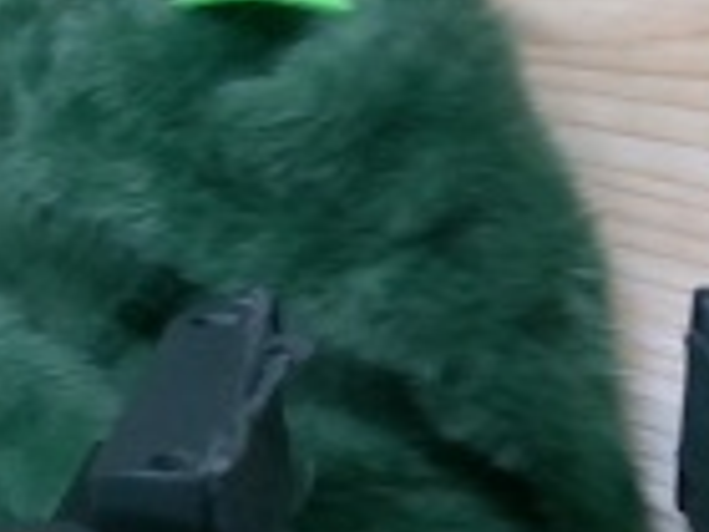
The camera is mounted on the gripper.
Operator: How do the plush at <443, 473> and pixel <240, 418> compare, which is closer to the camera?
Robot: pixel <240, 418>
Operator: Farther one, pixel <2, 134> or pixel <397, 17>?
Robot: pixel <2, 134>
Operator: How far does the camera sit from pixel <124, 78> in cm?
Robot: 12.9
